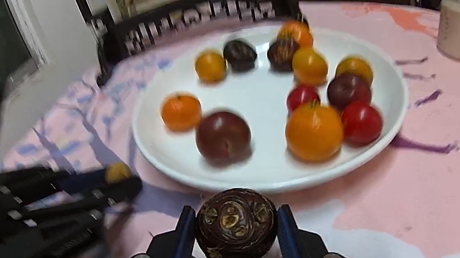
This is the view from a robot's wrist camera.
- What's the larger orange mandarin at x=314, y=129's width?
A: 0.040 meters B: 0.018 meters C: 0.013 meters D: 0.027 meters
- A
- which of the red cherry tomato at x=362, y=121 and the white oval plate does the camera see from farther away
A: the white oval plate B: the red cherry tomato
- A
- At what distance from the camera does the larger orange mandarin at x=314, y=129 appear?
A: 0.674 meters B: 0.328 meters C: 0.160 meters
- C
